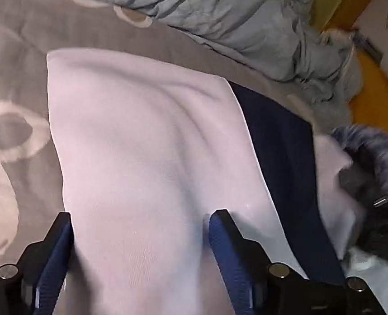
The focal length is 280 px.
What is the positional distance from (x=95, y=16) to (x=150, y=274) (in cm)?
36.8

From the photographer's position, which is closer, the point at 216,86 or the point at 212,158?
the point at 212,158

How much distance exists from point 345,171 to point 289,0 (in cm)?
80.7

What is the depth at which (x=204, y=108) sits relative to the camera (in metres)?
0.177

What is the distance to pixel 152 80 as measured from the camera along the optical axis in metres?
0.176

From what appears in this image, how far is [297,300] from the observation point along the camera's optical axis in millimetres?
74

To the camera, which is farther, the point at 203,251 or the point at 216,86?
the point at 216,86

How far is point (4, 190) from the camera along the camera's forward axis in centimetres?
14.2

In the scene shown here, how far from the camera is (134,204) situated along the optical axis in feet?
0.391

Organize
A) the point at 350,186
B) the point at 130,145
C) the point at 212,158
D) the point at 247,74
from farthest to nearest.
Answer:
1. the point at 247,74
2. the point at 350,186
3. the point at 212,158
4. the point at 130,145

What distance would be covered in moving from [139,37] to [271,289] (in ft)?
1.242

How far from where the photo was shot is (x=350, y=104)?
797 mm

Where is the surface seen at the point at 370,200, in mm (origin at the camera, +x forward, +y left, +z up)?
(167, -127, -31)

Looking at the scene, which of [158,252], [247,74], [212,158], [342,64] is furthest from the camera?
[342,64]

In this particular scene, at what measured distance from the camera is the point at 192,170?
148 millimetres

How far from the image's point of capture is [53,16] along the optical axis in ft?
1.003

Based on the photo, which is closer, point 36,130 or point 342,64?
point 36,130

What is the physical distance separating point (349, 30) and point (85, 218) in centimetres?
136.7

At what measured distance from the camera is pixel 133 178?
0.415 ft

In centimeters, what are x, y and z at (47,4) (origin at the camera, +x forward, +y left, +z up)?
(30.9, 19.8, 21.8)

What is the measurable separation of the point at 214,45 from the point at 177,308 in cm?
48.7

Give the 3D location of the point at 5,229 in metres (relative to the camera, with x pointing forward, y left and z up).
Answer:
(0.129, 0.105, -0.043)

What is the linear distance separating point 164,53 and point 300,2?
69.0 centimetres
